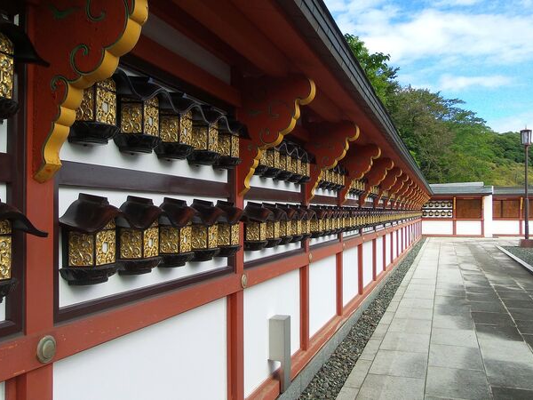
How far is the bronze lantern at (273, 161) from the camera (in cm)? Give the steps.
Edges: (273, 148), (272, 178)
Physical span ≈ 29.8 cm
Apparent span = √((273 − 272)² + (178 − 148)²) = 30 px
Focal length ≈ 470 px
Distance = focal length × physical span ÷ apparent span = 470 × 29.8 ÷ 30 = 466.9 cm
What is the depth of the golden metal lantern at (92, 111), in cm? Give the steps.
Edges: (95, 83), (94, 144)
Physical span ≈ 28.3 cm
Apparent span = √((95 − 94)² + (144 − 83)²) = 61 px
Distance = focal length × physical span ÷ apparent span = 470 × 28.3 ÷ 61 = 218.0 cm
